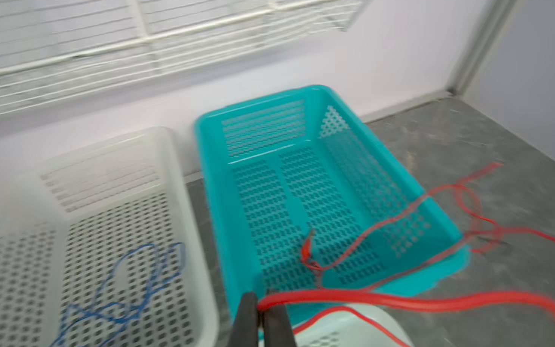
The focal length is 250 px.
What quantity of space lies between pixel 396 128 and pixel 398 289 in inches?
15.25

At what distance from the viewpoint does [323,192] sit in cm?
46.3

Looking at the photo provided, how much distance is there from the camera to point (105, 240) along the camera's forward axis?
40.6 centimetres

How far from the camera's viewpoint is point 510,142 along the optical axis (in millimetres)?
536

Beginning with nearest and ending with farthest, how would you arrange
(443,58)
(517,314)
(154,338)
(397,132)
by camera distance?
(154,338)
(517,314)
(397,132)
(443,58)

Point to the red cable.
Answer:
(398, 298)

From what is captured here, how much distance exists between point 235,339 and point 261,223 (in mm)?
358

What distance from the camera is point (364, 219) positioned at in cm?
42.5

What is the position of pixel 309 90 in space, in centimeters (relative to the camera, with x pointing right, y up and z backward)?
(5.8, 14.6, -48.0)

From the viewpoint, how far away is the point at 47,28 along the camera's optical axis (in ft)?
0.899

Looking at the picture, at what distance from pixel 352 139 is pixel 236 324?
1.286 feet

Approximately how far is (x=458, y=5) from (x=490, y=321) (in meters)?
0.522

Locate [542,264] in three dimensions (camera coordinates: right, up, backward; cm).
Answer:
(36.5, -11.6, -39.0)

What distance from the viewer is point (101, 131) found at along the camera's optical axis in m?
0.395

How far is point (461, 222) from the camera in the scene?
43.0 cm

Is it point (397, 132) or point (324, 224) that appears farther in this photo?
point (397, 132)

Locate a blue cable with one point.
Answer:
[124, 304]

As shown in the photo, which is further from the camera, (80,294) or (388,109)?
(388,109)

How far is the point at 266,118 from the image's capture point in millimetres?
485
